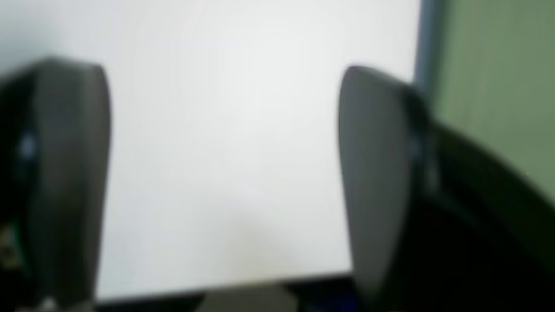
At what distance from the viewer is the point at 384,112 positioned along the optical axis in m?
0.092

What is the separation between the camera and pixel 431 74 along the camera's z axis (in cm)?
22.6

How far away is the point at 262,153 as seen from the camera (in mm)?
200

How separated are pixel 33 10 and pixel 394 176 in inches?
4.65

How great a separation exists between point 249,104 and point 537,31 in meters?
0.132

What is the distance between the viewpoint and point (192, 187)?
0.625 ft

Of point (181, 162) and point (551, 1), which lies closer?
point (181, 162)

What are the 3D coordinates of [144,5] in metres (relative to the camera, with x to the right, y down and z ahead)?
(-0.040, -0.045, 0.171)

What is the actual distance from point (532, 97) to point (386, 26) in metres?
0.082

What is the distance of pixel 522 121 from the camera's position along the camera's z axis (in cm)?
25.5

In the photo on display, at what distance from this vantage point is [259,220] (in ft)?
0.672

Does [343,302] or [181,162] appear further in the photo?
[343,302]

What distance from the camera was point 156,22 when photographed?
174 mm

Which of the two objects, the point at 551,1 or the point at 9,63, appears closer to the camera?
the point at 9,63

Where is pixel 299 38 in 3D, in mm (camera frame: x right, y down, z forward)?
(7, -39, 198)

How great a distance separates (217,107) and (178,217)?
0.127 feet

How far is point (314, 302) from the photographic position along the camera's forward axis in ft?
0.998

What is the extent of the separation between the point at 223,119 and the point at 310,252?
0.062 metres

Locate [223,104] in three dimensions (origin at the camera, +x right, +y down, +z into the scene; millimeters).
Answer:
(-18, -17, 189)

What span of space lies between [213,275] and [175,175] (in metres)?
0.039

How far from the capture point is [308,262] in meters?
0.218
